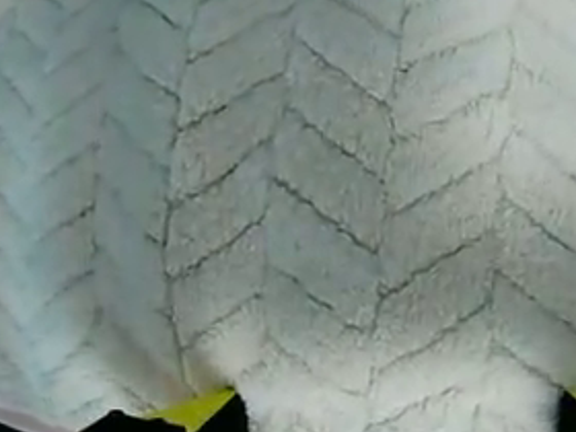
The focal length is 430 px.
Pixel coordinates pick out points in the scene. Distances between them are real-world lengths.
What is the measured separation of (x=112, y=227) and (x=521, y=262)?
0.10 metres

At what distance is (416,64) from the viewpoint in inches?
3.79

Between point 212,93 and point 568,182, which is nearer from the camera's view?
point 568,182

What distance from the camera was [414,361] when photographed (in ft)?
0.30

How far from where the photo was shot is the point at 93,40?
11.8 centimetres

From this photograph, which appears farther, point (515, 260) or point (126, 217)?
point (126, 217)

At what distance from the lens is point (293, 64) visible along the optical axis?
103mm

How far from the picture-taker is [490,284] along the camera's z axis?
89 millimetres

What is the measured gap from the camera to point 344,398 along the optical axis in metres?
0.10

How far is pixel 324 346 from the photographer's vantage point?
9.7 centimetres

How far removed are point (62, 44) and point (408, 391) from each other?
146 millimetres

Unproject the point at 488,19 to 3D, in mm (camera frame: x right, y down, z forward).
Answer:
(47, -51, 93)

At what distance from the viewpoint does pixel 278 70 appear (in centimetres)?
10.4

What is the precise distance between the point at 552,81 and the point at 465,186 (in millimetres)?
36

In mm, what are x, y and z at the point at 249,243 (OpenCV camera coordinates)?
(-9, 6, 103)

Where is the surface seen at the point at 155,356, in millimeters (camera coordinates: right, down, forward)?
(-37, 36, 108)

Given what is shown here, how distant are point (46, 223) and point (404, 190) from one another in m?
0.10

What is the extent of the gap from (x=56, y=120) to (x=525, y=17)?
13.6 centimetres

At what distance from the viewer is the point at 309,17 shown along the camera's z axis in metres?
0.10
